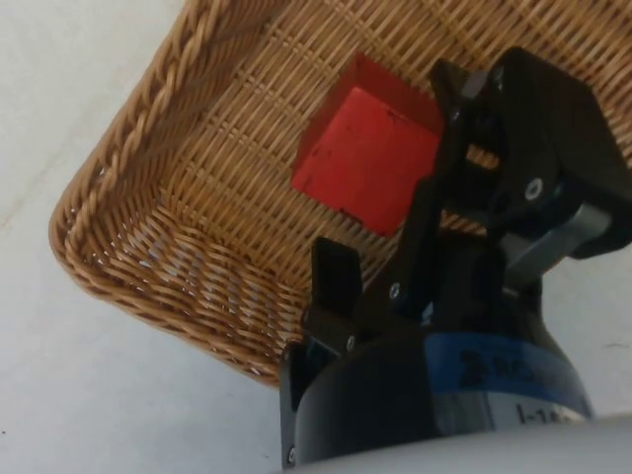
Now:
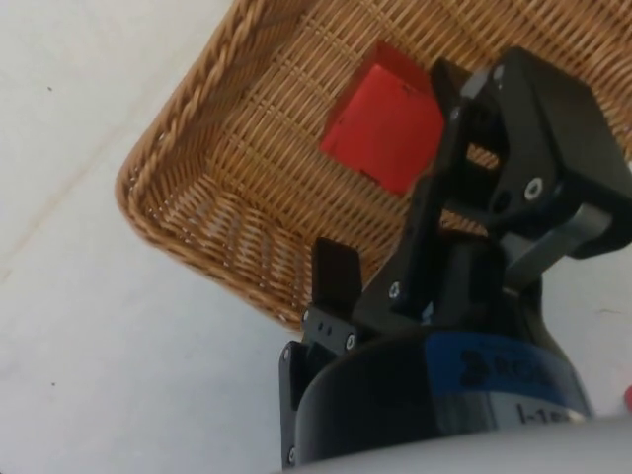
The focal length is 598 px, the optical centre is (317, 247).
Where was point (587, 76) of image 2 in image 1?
[600, 90]
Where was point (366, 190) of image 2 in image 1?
[345, 224]
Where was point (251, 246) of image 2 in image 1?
[216, 289]
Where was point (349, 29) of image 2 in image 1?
[322, 40]
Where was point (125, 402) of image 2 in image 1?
[84, 451]
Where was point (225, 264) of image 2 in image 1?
[186, 313]
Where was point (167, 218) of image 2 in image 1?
[114, 263]
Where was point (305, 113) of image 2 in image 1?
[274, 136]
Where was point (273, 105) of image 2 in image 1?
[235, 128]
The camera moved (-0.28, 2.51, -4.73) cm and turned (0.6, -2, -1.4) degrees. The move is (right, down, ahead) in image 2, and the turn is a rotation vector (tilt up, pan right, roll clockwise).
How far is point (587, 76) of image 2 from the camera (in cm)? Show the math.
Match in image 1: (600, 90)
Lens distortion: small
With the camera's turn undone = (600, 90) rotated by (-0.6, 2, 1.4) degrees = (629, 101)
Parallax in x = 629 - 587 = 42 px
Pixels from centre = 629 - 317 = 312 px
Depth = (focal length * move right - pixels from centre * move ahead) / parallax = (598 * (-0.28) - 312 * (-4.73)) / 42 = (-167.44 - (-1475.76)) / 42 = 1308.32 / 42 = 31.2 cm
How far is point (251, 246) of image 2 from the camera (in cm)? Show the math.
Match in image 1: (216, 289)
Lens distortion: small
With the camera's turn undone = (216, 289) rotated by (-0.6, 2, 1.4) degrees = (236, 293)
Parallax in y = 293 - 246 = 47 px
Pixels from centre = 293 - 247 = 46 px
Depth = (focal length * move down - pixels from centre * move ahead) / parallax = (598 * 2.51 - 46 * (-4.73)) / 47 = (1500.98 - (-217.58)) / 47 = 1718.56 / 47 = 36.6 cm
